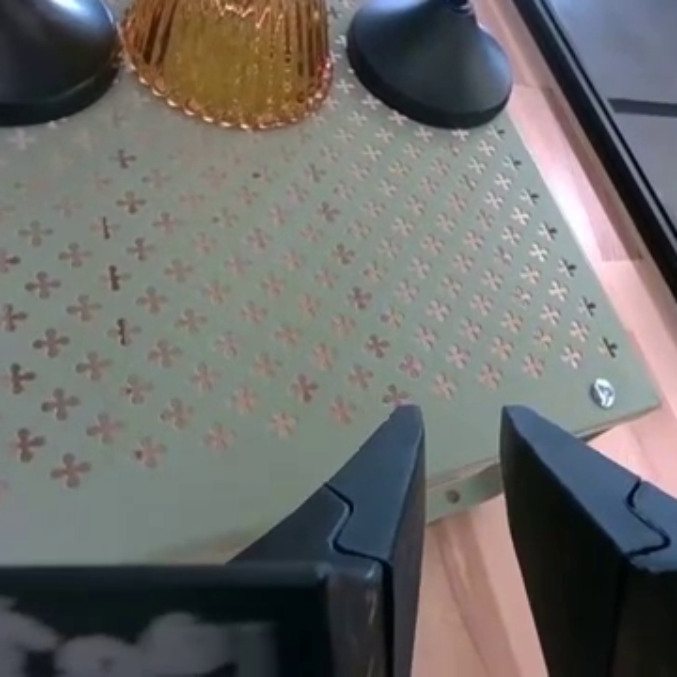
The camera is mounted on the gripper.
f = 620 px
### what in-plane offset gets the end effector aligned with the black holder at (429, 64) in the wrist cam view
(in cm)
1 to the left; 7 up

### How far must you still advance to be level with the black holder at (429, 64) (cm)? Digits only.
15

